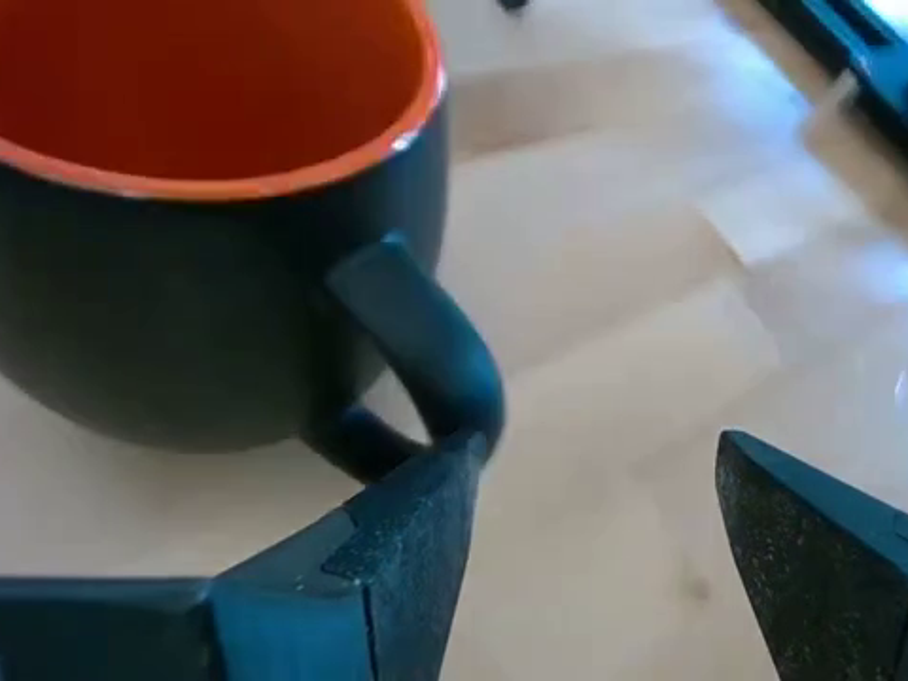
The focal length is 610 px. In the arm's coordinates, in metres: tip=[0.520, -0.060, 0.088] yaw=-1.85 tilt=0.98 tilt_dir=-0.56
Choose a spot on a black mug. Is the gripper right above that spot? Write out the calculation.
Black mug: pixel (188, 148)
Where the gripper would land: (455, 565)
Error right in the image ≈ -0.091 m
Error up in the image ≈ 0.083 m
Image right, in the arm's axes = (cos(yaw), sin(yaw)) = (cos(-1.85), sin(-1.85)) = (-0.276, -0.961)
Image up, in the arm's axes = (-sin(yaw), cos(yaw)) = (0.961, -0.276)
Move = error right × image right + error up × image up = -0.091 × (-0.276, -0.961) + 0.083 × (0.961, -0.276) = (0.105, 0.065) m
Target = tip + move = (0.520, -0.060) + (0.105, 0.065) = (0.625, 0.005) m
Distance to move = √(0.105² + 0.065²) = 0.123 m
Lined up (within 0.02 m)? 0.123 ≥ 0.02, so no
